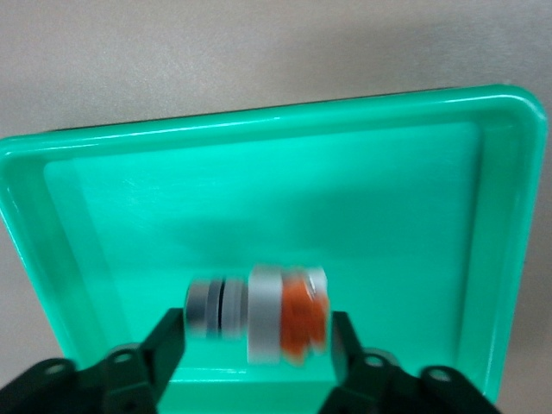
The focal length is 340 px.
(1) How much distance separates the camera from the orange-block button @ (289,310)?
(A) 51.4 centimetres
(B) 33.4 centimetres
(C) 21.7 centimetres
(D) 14.1 centimetres
Solution: D
(2) How much left-right adjustment before the fingers are lined up with the orange-block button @ (289,310)? In cm, please.
Solution: 1.5 centimetres right
(3) Given the gripper's current pointing direction, how far ahead of the fingertips is the green tray @ (259,116)?
(A) 2.9 centimetres
(B) 1.4 centimetres
Solution: A
